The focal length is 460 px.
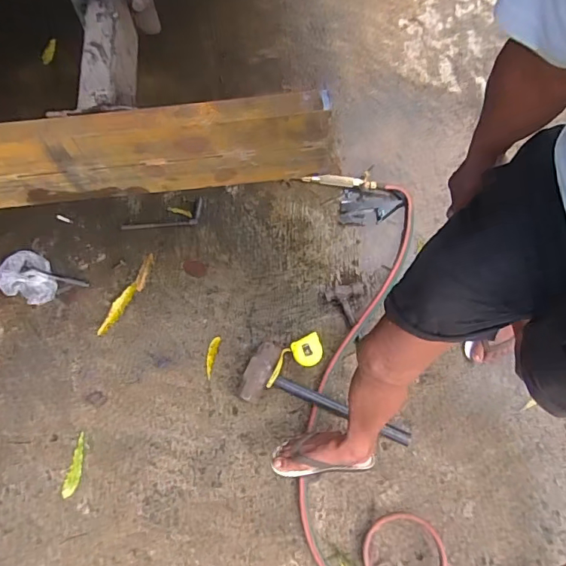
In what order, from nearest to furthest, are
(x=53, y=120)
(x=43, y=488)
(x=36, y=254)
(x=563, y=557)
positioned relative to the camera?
(x=53, y=120), (x=563, y=557), (x=43, y=488), (x=36, y=254)

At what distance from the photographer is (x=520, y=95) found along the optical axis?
17.63 inches

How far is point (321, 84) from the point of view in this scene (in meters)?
1.457

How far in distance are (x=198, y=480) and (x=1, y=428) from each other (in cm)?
53.3

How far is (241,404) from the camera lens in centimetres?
119.7

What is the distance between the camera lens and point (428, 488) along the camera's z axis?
111.1 centimetres

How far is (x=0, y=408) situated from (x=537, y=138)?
1.330m

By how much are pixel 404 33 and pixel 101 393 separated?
1.431m

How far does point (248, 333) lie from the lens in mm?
1250

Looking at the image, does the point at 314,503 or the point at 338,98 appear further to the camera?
the point at 338,98

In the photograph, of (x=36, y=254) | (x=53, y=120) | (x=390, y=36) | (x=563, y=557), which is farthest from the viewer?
(x=390, y=36)

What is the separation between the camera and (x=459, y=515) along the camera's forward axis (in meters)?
1.089

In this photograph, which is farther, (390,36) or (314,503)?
(390,36)

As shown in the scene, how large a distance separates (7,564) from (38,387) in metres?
0.421

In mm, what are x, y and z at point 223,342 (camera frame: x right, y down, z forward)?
(-162, 162, 1246)

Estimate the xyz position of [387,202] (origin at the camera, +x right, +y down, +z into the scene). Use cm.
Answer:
(30.2, -23.2, 133.4)

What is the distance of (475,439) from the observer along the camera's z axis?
1.145m

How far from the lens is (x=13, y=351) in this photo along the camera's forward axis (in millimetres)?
1246

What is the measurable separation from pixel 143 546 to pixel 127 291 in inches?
25.48

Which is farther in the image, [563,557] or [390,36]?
[390,36]

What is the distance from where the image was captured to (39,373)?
123.5cm

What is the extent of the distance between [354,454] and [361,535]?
0.814 ft

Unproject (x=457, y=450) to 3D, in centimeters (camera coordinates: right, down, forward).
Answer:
(43.4, 41.5, 114.0)
